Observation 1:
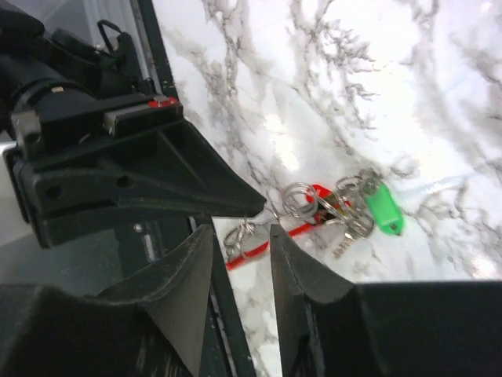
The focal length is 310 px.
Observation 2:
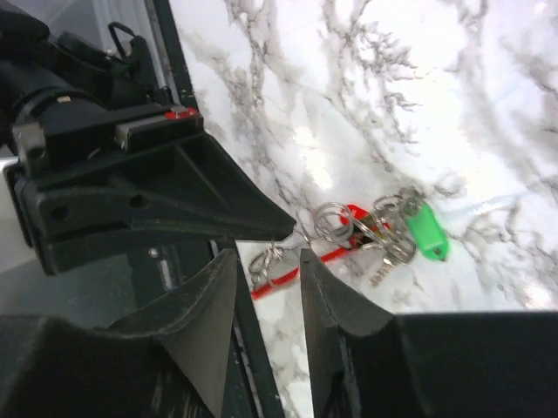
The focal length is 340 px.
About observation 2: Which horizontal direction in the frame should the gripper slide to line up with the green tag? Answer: right
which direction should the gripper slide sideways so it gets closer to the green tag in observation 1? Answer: right
